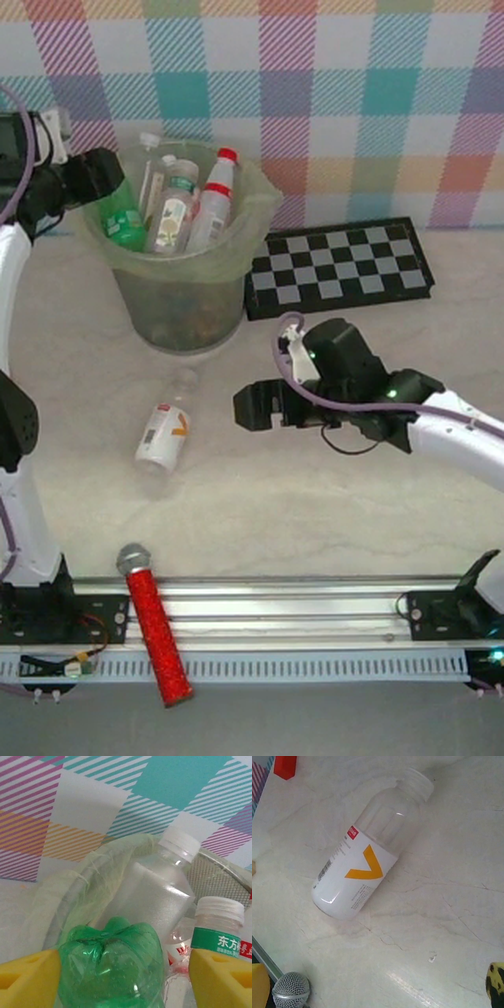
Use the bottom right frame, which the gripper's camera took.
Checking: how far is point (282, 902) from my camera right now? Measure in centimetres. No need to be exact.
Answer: 42 cm
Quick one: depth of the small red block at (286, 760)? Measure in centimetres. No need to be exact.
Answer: 46 cm
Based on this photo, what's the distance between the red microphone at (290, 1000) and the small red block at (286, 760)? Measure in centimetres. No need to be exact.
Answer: 43 cm
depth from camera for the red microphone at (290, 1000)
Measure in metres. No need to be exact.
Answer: 0.31 m
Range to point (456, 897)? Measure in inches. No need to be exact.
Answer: 10 in
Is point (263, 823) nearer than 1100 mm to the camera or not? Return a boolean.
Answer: true
